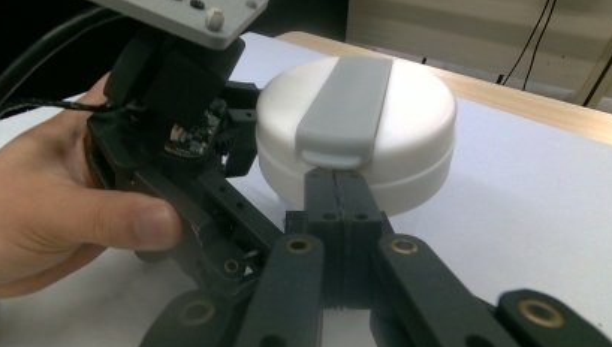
Compute the depth of pixel <531, 159> in camera coordinates.
Answer:
~267 mm
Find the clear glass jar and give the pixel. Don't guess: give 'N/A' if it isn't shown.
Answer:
N/A
What is the depth value of the grey strap-like latch? Don't guess: give 'N/A' if it isn't shown.
Answer:
~98 mm
I'm trying to figure out how much farther back pixel <400, 45> is than pixel <412, 204>. Any idea?
Answer:
~1380 mm
